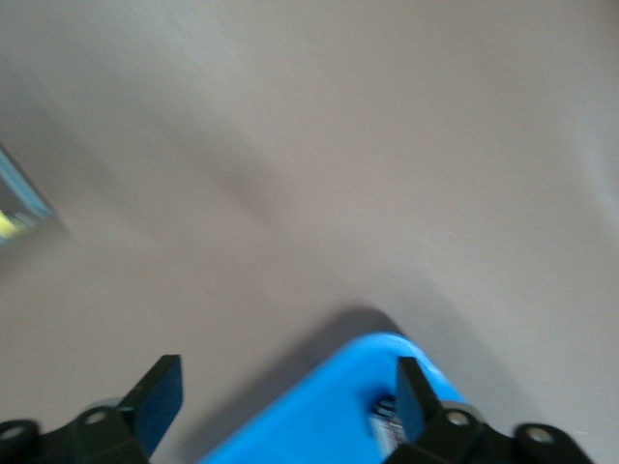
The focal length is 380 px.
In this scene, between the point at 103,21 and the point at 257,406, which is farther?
the point at 257,406

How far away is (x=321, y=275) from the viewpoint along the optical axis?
29.7 centimetres

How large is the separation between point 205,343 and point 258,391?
6.2cm

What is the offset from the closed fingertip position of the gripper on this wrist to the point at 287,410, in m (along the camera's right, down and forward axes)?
(-0.009, 0.070, 0.120)

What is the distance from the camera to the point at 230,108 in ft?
0.88

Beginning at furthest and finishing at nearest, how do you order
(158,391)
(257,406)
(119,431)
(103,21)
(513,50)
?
(257,406) > (513,50) > (103,21) > (158,391) > (119,431)

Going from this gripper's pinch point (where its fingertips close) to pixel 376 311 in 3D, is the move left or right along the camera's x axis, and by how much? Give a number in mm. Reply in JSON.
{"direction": "right", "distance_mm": 63}

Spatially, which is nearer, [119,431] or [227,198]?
[119,431]

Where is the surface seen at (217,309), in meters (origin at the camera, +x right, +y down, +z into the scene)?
(-0.076, 0.058, 0.297)

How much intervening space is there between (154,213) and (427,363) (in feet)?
0.77

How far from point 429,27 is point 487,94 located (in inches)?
2.54

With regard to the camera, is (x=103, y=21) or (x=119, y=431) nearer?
(x=119, y=431)

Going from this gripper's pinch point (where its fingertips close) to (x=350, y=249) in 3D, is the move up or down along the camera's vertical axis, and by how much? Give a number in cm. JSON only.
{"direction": "up", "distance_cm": 5.2}

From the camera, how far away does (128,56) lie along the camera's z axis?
25.5 cm

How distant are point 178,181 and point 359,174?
0.439ft

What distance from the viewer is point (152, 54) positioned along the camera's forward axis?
25.6cm

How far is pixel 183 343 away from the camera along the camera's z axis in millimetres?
301

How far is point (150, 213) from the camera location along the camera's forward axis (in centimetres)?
27.8

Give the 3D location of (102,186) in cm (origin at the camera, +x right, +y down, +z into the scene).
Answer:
(-15.3, -3.7, 27.1)

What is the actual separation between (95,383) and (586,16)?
0.47 m

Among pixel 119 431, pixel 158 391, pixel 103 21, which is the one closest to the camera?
pixel 119 431

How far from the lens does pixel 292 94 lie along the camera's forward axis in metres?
0.27

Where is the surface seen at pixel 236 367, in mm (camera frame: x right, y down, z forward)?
(-63, 109, 308)

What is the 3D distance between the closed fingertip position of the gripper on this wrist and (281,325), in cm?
14.0

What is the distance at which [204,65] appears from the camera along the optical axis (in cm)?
26.0

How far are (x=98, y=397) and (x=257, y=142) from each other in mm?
245

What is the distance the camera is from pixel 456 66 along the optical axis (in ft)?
0.89
